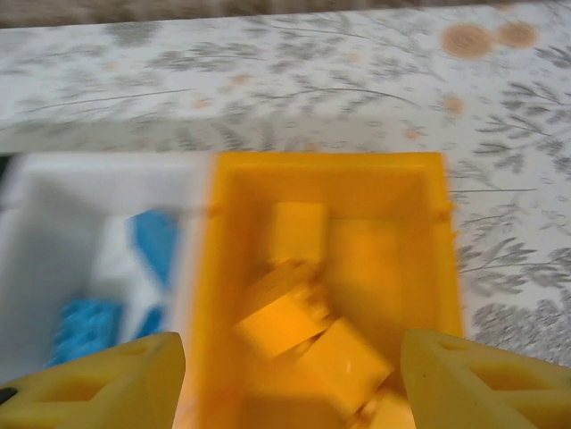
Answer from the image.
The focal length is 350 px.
If this photo were rotated a quarter turn anticlockwise, which part would the orange bin at pixel <391, 283> end up in, top or bottom?
Top
Viewing this photo upside down, on which side of the orange-yellow brick at pixel <280, 321> does the blue lego at pixel <87, 331> appear: left or right?
Right
Of the yellow lego at pixel <298, 231> and the blue lego at pixel <87, 331>, how many sit further left in the photo than the blue lego at pixel <87, 331>: none or one?
None
A scanner reads this picture one horizontal line at a time, beginning with the bottom line. Which of the yellow lego at pixel <298, 231> or the orange-yellow brick at pixel <280, 321> does it reach first?
The orange-yellow brick
